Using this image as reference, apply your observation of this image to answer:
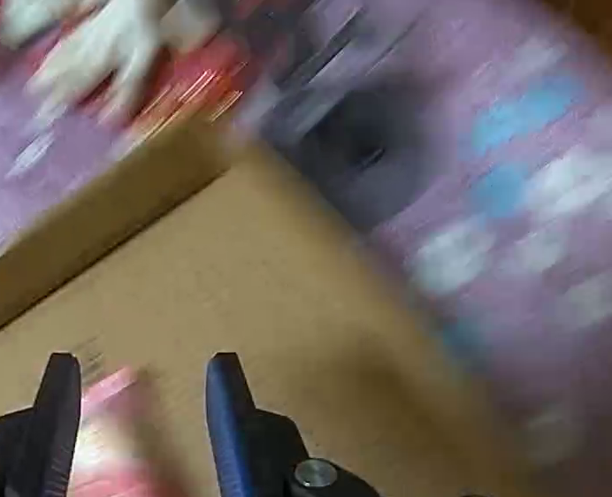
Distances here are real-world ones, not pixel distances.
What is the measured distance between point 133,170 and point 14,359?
0.103 m

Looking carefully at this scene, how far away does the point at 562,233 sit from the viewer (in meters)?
0.194

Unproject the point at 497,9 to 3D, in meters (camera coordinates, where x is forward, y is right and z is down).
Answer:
(0.244, 0.103, -0.114)

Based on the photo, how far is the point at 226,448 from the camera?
9.4cm

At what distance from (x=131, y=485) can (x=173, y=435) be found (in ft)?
0.085

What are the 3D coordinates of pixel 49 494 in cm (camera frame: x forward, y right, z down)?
(7.4, -3.9, 4.1)

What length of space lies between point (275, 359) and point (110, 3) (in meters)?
0.231

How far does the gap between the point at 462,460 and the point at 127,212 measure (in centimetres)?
16.3

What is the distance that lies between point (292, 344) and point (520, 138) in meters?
0.124

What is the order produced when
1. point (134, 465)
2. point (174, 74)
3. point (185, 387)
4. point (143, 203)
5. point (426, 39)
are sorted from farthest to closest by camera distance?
1. point (174, 74)
2. point (426, 39)
3. point (143, 203)
4. point (185, 387)
5. point (134, 465)

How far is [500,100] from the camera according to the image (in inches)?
8.68

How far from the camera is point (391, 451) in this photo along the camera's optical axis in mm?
171

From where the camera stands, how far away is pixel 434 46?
0.793ft

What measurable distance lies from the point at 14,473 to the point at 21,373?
15.9cm

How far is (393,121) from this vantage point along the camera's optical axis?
23.6 cm

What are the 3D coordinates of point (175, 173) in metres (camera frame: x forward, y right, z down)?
(0.221, -0.054, -0.031)

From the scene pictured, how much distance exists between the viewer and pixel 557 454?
0.161 meters

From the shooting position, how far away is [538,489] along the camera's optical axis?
6.18 inches

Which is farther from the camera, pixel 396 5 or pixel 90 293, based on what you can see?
pixel 396 5

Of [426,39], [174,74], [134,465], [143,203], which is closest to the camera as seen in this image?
[134,465]

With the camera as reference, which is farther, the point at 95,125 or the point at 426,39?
the point at 95,125

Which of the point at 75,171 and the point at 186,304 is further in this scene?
the point at 75,171

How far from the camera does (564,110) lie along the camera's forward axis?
0.208 meters
